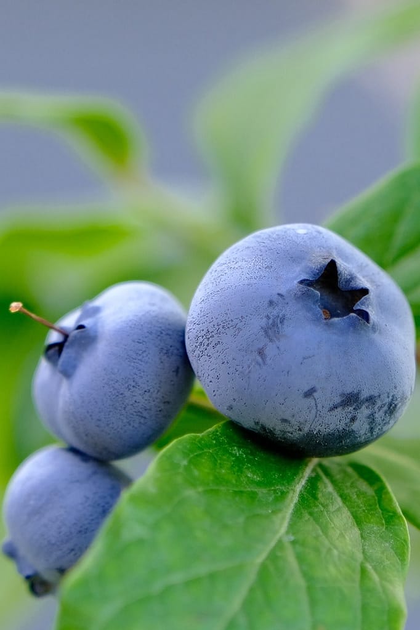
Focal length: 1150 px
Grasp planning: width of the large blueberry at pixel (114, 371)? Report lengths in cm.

Probably around 1.3 centimetres.

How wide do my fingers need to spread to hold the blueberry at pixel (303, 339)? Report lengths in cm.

I'd say 1.6 centimetres.

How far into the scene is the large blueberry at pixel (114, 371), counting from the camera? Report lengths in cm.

About 8.2 centimetres from the camera.

